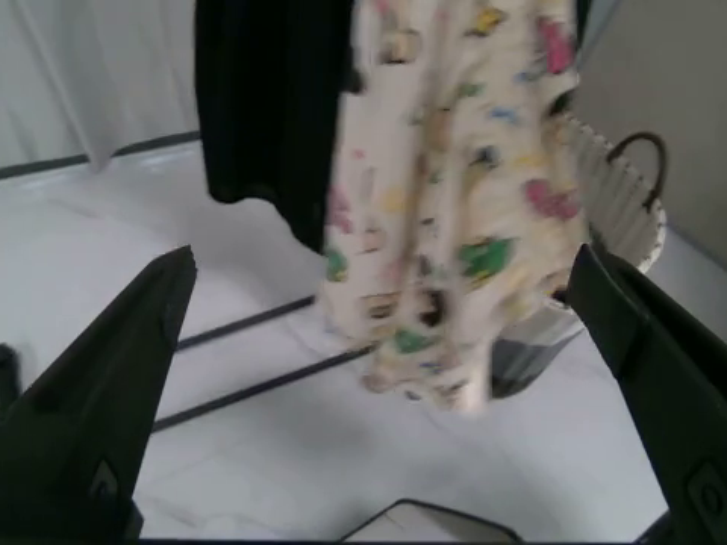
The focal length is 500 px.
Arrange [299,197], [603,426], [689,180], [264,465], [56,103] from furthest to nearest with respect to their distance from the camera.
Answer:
[689,180], [56,103], [603,426], [264,465], [299,197]

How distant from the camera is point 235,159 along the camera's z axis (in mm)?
745

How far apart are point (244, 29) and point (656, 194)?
0.634 metres

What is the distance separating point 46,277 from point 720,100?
173.8 centimetres

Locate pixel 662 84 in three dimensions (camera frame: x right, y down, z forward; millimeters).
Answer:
(857, -541, 1440)

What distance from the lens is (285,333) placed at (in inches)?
41.53

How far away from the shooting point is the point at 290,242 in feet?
4.054

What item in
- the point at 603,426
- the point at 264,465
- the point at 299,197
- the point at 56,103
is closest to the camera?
the point at 299,197

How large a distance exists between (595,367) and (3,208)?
4.731ft

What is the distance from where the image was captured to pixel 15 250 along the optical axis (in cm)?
108.4

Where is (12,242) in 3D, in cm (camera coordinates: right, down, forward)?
(-80.5, -6.8, 109.4)

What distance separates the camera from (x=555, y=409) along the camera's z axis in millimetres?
1039

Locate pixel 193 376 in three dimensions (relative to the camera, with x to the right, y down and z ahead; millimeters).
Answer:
(-335, 204, 956)

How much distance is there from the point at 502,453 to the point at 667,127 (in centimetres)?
110.2

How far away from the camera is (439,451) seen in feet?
3.078

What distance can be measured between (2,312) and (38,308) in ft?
0.221

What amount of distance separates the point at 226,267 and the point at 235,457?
1.496 feet

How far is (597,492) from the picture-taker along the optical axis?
3.085ft

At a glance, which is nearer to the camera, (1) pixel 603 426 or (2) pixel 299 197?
(2) pixel 299 197

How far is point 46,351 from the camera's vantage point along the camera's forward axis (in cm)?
93.6

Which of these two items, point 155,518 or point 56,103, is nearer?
point 155,518

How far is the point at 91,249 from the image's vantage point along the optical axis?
112.3 cm

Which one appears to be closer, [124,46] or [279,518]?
[279,518]
